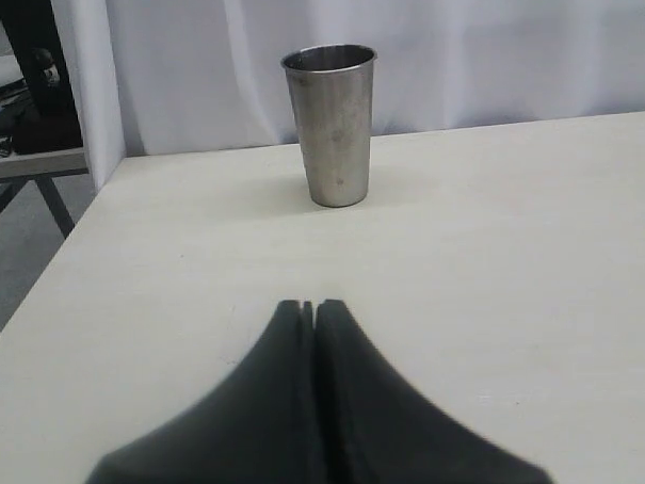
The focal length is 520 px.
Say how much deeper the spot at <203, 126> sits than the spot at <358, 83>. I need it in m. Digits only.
0.210
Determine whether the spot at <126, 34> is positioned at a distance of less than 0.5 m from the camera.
Nope
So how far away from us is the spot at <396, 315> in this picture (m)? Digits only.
0.400
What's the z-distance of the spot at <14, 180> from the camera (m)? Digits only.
0.747
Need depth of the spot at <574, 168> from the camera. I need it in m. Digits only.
0.563
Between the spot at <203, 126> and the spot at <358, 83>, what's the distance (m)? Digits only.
0.281
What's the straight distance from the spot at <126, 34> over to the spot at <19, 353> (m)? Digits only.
0.383
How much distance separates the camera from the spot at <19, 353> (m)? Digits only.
0.406
